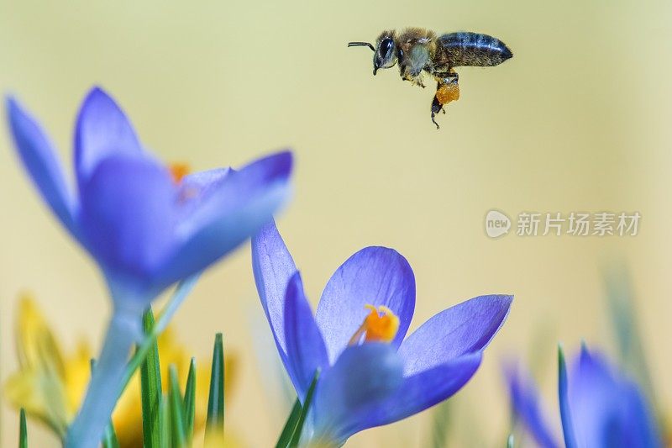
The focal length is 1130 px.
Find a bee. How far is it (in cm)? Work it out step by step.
Location: (435, 58)
Opposite edges: (348, 44), (512, 56)
Size in the image = √((512 − 348)² + (56 − 44)²) = 164 px
Actual size ≈ 1.6 cm
Distance = focal length × actual size / size in the image = 1130 × 1.6 / 164 = 11.0 cm
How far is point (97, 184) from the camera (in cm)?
2.8
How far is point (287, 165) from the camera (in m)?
0.029
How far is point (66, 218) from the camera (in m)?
0.029
